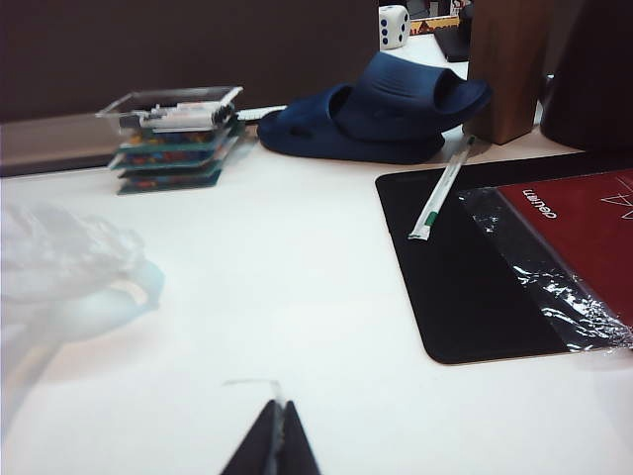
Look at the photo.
**How far into the scene is the red booklet at [584, 223], counting from the camera?
a. 412 millimeters
b. 1110 millimeters
c. 676 millimeters**
a. 412 millimeters

**Find out if the black mat at [465, 287] is farther than 710 millimeters from the camera
a. Yes
b. No**
b. No

**Find the depth of the blue clog at [381, 113].
a. 2387 millimeters
b. 540 millimeters
c. 1135 millimeters
d. 257 millimeters**
b. 540 millimeters

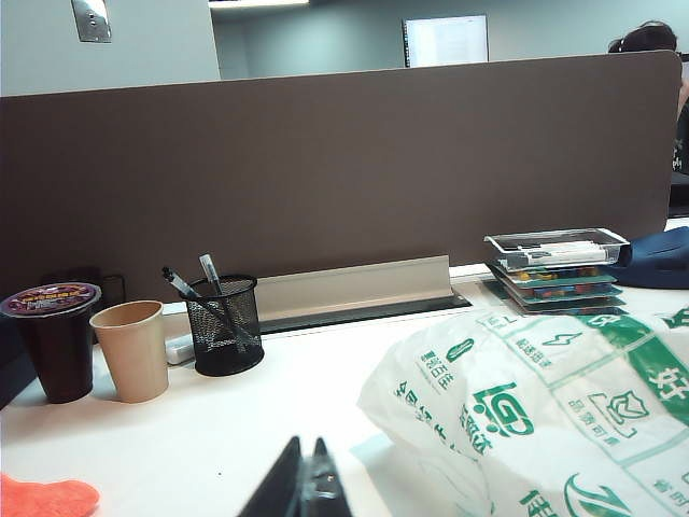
**How far into the scene is the spot at [210, 74], counting from the camera?
a. 4133 millimeters
b. 7306 millimeters
c. 2338 millimeters**
c. 2338 millimeters

**Find out if the spot at [101, 471] is farther than 200 millimeters from the camera
a. No
b. Yes**
b. Yes

**Find the depth of the brown partition at [345, 183].
a. 756 millimeters
b. 1624 millimeters
c. 352 millimeters
d. 164 millimeters**
a. 756 millimeters

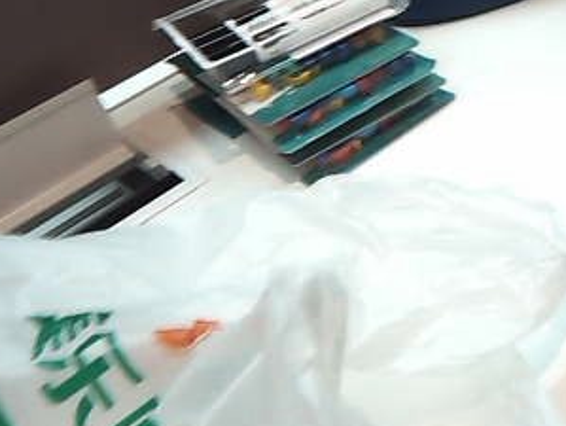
**How far into the scene is the spot at [557, 326], counting from the camera?
a. 772 millimeters
b. 2600 millimeters
c. 1417 millimeters
d. 421 millimeters**
d. 421 millimeters

**Find out if the bag at [264, 402] is farther than 300 millimeters from the camera
a. No
b. Yes**
a. No

**Find the depth of the spot at [88, 118].
a. 649 millimeters
b. 1109 millimeters**
a. 649 millimeters

